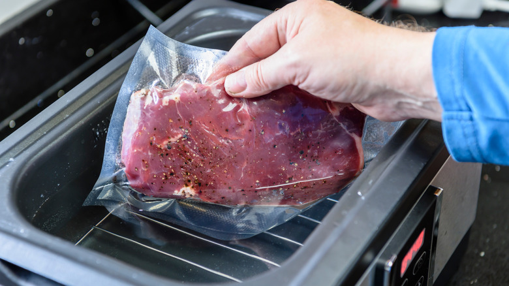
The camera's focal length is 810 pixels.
Input: Can I get the width of the clear plastic bag @ (222, 147)? Measure in mm.
Output: Roughly 140 mm.
